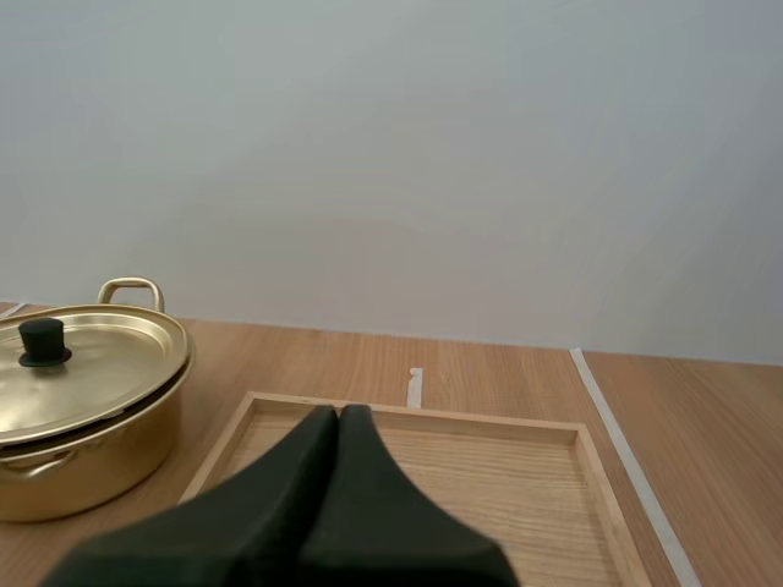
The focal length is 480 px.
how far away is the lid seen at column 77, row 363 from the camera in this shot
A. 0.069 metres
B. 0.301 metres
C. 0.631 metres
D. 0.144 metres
B. 0.301 metres
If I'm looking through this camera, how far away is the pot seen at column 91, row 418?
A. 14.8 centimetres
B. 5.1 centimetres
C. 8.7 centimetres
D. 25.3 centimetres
D. 25.3 centimetres
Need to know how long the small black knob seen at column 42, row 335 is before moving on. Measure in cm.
3.0 centimetres
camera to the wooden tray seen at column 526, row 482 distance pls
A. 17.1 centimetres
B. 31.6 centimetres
B. 31.6 centimetres
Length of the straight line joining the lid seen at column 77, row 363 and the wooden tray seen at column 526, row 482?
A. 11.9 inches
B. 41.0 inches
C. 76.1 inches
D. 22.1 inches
A. 11.9 inches
